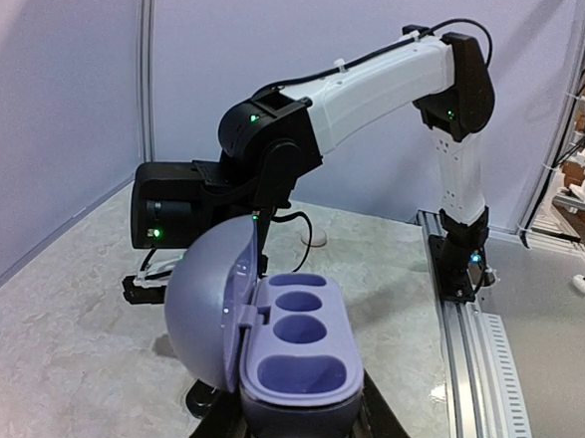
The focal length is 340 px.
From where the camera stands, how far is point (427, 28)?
0.321 metres

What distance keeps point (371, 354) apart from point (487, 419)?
189 mm

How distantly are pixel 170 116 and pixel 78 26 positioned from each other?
0.354 metres

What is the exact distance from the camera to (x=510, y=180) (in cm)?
70.1

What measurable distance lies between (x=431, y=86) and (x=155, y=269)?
1.120 feet

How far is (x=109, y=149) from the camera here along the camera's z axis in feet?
2.347

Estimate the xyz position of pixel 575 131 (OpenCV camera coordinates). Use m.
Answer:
(0.665, -0.198, 0.586)

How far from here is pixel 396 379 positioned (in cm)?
39.9

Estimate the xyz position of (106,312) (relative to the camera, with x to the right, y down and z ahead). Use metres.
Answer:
(-0.272, 0.138, 0.434)

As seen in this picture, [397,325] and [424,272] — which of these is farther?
[424,272]

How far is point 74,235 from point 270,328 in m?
0.645

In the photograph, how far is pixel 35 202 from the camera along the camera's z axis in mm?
515

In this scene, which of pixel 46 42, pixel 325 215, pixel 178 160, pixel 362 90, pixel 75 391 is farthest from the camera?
pixel 178 160

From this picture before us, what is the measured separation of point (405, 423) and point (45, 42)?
0.808 m

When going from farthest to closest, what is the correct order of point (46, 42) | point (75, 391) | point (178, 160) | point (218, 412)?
point (178, 160) > point (46, 42) > point (75, 391) > point (218, 412)

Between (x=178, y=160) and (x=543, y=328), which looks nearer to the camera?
(x=543, y=328)

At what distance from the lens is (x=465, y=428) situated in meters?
0.331

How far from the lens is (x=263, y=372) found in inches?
2.66

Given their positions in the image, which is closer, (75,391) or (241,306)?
(241,306)

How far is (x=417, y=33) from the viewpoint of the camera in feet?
1.032

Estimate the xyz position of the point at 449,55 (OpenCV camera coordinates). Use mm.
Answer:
(160, -166, 292)

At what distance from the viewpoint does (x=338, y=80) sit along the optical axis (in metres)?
0.276

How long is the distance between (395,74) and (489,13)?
1.642 ft
